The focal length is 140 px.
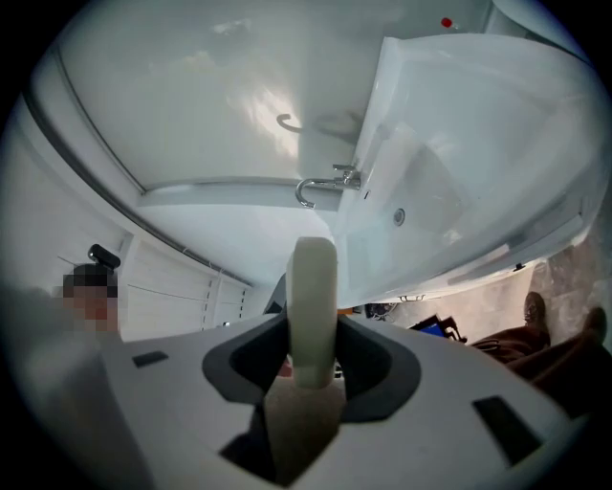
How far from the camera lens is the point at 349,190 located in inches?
25.28

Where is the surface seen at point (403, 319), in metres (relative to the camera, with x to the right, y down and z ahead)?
(0.908, 0.735, 1.146)

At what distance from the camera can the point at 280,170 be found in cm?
75.9

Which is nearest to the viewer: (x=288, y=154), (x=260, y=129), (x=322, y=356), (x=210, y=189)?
(x=322, y=356)

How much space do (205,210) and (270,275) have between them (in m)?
1.954

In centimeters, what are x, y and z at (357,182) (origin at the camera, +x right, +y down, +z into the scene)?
(19.9, -24.7, 55.0)

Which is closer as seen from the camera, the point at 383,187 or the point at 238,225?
the point at 383,187

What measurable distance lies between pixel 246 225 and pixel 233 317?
11.986ft

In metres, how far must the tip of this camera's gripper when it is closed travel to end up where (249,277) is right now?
3.486

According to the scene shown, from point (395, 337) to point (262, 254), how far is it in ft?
5.452

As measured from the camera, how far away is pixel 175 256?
4.915 ft

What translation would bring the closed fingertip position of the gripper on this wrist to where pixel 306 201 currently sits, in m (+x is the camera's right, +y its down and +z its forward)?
(0.000, -0.201, 0.400)

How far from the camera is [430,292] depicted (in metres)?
0.467

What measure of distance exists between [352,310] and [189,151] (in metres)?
2.784

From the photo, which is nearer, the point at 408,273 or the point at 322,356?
the point at 322,356

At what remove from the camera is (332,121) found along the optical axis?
1.622ft

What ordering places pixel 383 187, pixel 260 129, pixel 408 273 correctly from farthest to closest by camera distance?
pixel 260 129 > pixel 383 187 > pixel 408 273

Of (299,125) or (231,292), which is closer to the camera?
(299,125)

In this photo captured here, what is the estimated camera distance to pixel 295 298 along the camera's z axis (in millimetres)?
91

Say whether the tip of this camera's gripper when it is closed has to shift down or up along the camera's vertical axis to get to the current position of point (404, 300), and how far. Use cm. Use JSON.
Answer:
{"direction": "down", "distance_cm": 18.8}

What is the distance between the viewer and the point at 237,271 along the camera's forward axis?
108.57 inches

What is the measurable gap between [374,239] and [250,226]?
2.850ft

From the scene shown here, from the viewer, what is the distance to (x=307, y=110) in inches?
18.21

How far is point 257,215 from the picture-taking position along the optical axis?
3.017ft

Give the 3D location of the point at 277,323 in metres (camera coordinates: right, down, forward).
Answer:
(-0.020, 0.053, 0.086)

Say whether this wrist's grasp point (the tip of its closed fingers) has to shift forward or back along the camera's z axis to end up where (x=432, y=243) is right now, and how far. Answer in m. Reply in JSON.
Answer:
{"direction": "forward", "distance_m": 0.227}

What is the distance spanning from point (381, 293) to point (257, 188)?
0.872m
